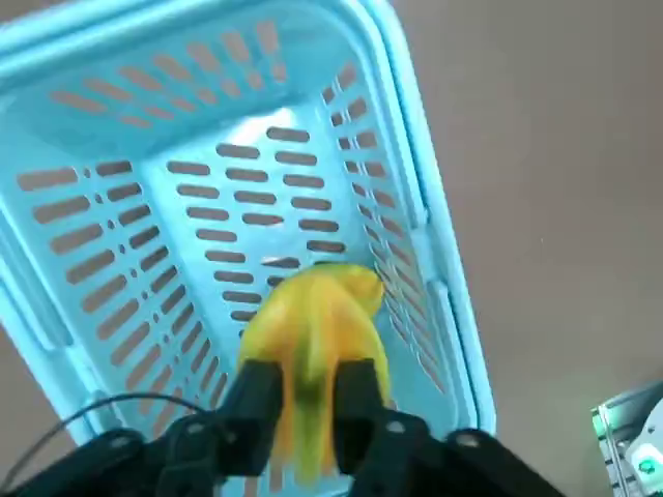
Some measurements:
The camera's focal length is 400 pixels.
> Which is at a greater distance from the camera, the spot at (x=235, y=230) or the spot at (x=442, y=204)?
spot at (x=235, y=230)
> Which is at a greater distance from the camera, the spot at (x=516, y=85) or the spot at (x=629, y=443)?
spot at (x=629, y=443)
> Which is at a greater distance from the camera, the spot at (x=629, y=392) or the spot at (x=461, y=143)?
spot at (x=629, y=392)
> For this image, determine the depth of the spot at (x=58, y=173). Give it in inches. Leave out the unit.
9.8
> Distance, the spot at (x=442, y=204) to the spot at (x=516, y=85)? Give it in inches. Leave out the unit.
9.3
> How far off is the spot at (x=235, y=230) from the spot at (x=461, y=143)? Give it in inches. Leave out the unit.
9.0
